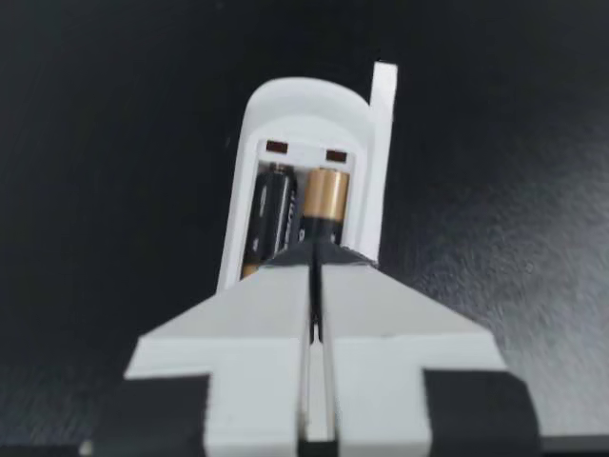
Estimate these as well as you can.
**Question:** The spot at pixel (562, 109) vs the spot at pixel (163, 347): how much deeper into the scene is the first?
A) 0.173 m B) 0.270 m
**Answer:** A

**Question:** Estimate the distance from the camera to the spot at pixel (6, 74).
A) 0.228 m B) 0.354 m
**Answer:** A

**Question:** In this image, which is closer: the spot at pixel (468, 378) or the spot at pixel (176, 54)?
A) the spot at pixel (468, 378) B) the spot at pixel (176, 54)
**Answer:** A

